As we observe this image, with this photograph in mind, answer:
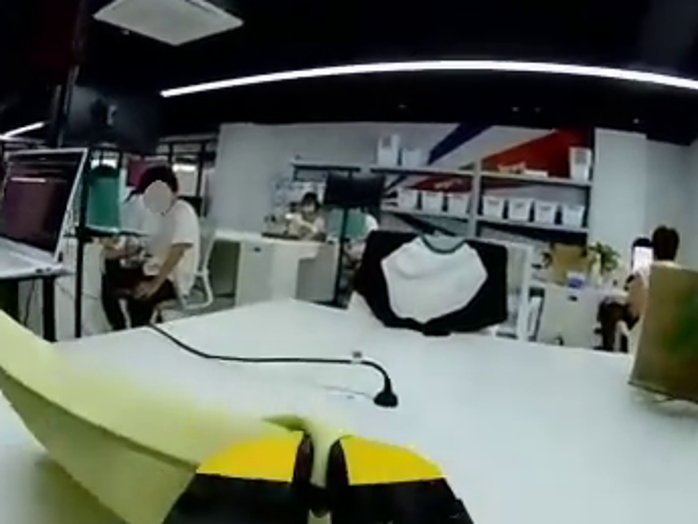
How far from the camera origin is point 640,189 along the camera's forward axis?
423.2 cm

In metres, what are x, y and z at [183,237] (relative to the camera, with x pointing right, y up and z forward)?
(-0.959, 0.136, 2.340)

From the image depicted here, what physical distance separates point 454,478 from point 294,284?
366.6 cm

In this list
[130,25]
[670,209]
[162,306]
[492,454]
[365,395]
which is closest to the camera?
[492,454]

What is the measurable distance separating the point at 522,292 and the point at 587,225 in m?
2.976

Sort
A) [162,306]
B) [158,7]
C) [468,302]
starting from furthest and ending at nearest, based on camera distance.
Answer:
1. [158,7]
2. [162,306]
3. [468,302]

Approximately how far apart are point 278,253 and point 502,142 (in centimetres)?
320.1

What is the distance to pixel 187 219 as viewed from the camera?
240.2 cm

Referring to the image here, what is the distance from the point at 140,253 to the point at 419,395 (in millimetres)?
2174

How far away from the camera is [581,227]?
14.787 ft

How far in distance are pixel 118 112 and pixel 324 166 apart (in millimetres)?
4072

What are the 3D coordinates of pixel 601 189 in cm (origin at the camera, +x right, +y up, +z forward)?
(304.5, 82.8, 441.8)

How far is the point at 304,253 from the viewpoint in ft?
13.637

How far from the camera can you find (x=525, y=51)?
3432 millimetres

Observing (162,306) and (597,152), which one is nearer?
(162,306)

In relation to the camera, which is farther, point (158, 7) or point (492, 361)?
point (158, 7)

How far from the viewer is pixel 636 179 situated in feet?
13.976

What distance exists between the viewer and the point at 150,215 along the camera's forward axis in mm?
2382

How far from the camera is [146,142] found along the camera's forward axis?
207.8 centimetres

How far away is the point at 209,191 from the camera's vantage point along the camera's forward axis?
21.176 feet

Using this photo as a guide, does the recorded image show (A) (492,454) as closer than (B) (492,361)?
Yes

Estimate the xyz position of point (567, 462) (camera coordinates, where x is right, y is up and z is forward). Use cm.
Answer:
(28.2, -25.8, 45.2)

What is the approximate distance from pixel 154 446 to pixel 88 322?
240.9cm
